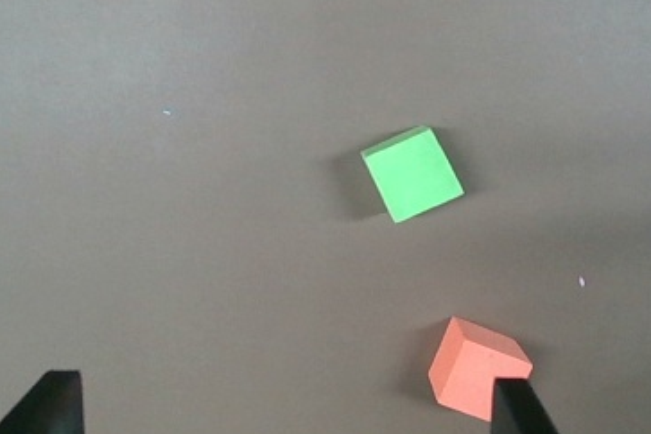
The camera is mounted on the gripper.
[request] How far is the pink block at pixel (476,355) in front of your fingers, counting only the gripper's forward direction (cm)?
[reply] around 40.2 cm
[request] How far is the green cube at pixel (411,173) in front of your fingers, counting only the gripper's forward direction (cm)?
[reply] around 39.8 cm
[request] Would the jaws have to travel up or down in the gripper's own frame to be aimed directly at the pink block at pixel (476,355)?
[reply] down
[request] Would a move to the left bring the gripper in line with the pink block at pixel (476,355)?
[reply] no
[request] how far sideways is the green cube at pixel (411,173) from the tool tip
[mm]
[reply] right 73 mm
